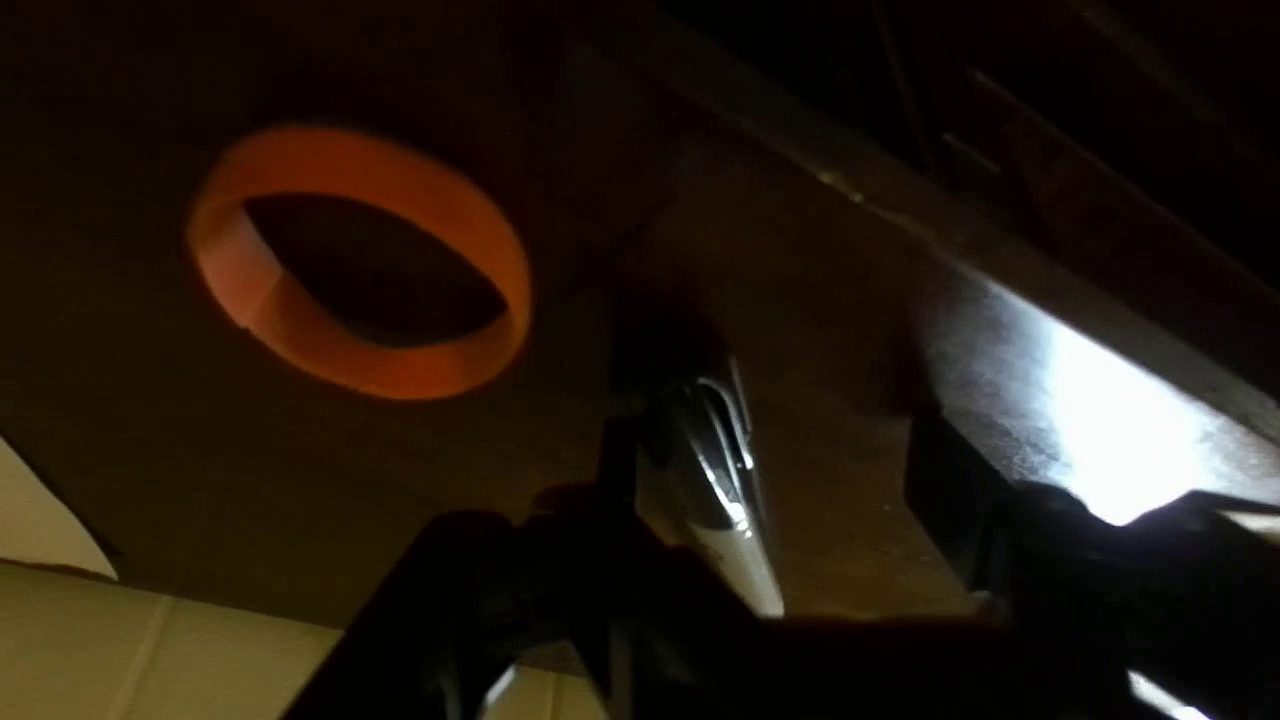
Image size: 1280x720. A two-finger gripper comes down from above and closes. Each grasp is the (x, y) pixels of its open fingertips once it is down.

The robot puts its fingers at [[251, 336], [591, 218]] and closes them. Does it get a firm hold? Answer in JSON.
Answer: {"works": true}

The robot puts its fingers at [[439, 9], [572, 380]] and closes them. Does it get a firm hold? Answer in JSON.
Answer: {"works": false, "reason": "slips"}

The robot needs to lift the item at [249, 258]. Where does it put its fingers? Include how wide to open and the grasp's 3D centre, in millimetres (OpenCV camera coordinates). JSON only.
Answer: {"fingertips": [[125, 166], [584, 336]], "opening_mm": 76, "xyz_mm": [-44, -18, 124]}

